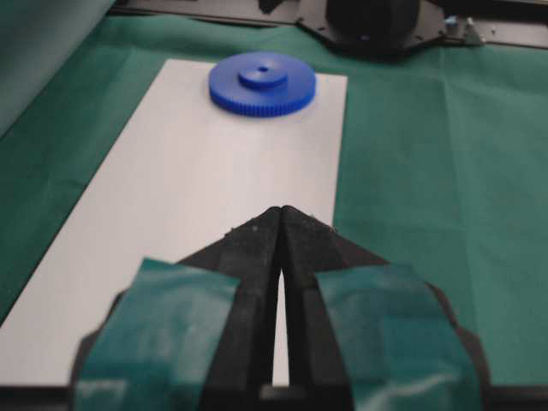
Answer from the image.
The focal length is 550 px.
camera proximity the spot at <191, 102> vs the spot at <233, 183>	spot at <233, 183>
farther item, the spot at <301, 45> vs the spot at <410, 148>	spot at <301, 45>
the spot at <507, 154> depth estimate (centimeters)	50
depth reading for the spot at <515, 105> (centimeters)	56
